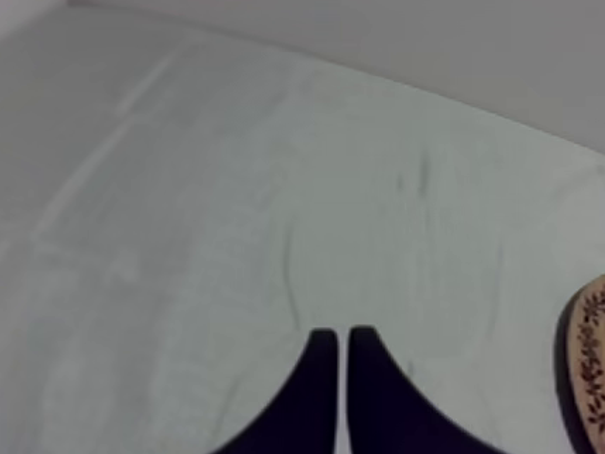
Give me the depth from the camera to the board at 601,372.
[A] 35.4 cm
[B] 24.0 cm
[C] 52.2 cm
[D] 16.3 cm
[A]
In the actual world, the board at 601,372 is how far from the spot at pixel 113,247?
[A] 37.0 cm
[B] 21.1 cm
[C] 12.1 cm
[A]
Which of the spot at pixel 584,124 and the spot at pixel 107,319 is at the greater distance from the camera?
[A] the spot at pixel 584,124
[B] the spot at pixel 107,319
[A]
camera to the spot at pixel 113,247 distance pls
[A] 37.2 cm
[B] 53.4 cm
[A]
